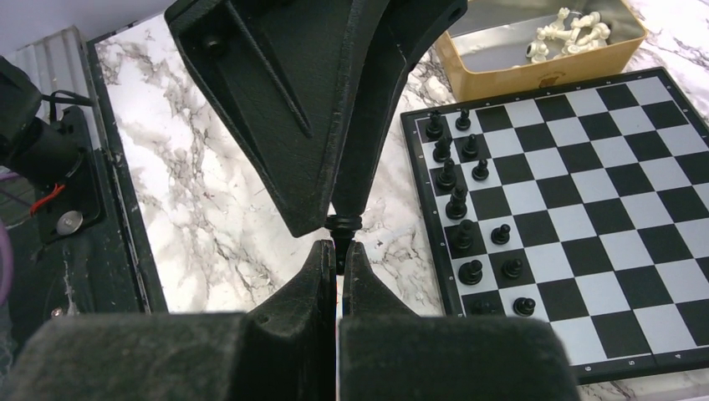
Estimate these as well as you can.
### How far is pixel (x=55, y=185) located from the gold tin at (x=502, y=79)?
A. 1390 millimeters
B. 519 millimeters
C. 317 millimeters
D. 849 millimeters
B

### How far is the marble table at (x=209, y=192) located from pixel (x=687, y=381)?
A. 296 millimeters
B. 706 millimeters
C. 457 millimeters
C

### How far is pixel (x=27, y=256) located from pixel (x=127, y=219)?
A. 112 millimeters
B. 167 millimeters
A

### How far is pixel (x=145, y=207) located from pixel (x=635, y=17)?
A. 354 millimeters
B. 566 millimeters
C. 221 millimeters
B

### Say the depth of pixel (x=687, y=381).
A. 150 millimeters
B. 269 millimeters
B

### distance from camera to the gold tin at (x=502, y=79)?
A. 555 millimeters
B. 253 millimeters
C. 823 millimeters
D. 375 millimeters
D

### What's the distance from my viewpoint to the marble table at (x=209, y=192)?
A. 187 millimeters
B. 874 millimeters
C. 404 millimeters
C

